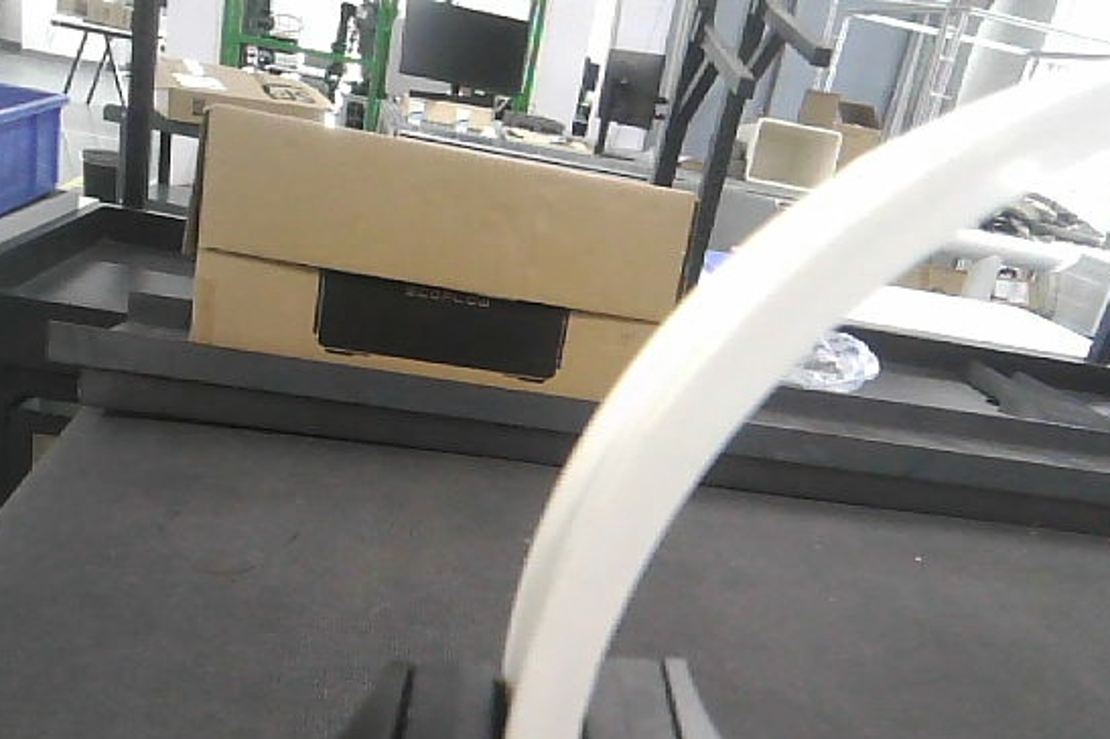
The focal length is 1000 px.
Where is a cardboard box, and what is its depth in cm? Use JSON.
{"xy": [443, 262], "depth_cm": 95.7}
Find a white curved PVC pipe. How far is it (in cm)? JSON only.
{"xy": [713, 364], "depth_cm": 8.3}
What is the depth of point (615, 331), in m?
1.006
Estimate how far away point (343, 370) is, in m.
0.952
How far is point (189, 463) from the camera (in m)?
0.883
